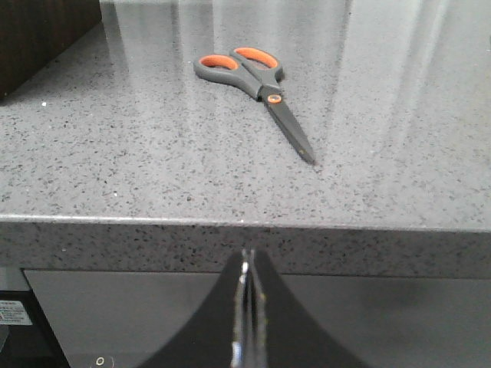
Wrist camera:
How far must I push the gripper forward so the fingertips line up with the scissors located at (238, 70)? 252 mm.
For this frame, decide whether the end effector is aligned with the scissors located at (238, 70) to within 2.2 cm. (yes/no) No
